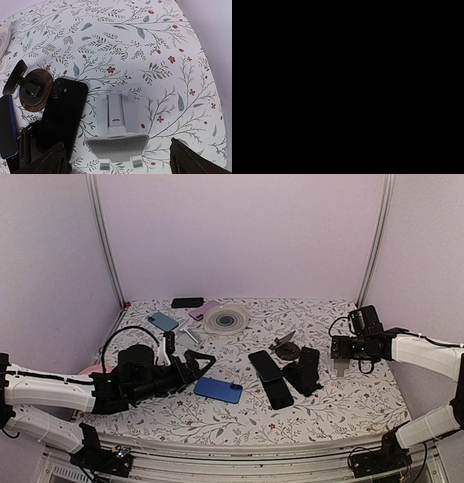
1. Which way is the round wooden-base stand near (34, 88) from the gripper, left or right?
left
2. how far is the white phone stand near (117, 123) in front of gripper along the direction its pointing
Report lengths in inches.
approx. 1.9 inches
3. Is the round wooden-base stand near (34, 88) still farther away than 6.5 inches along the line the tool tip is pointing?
no
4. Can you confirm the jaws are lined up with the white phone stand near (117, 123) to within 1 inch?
yes
